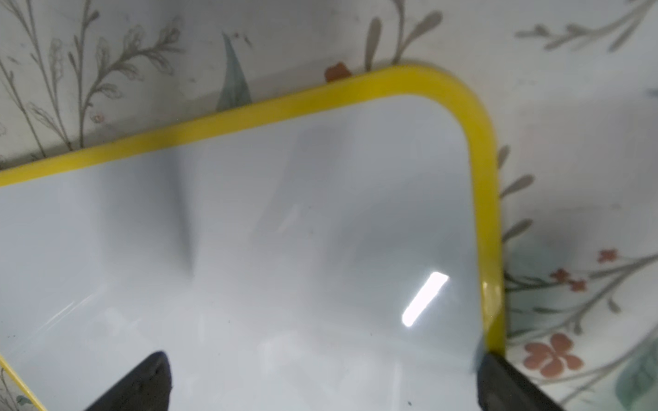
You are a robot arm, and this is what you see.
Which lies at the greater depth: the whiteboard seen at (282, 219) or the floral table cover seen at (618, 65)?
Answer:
the whiteboard
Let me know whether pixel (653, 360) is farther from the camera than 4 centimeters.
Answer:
yep
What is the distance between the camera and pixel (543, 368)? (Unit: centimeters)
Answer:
around 10.0 centimeters
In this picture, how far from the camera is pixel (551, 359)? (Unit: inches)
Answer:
around 3.8 inches
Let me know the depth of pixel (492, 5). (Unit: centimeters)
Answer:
around 6.4 centimeters
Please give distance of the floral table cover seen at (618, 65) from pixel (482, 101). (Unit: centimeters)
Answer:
around 2.5 centimeters
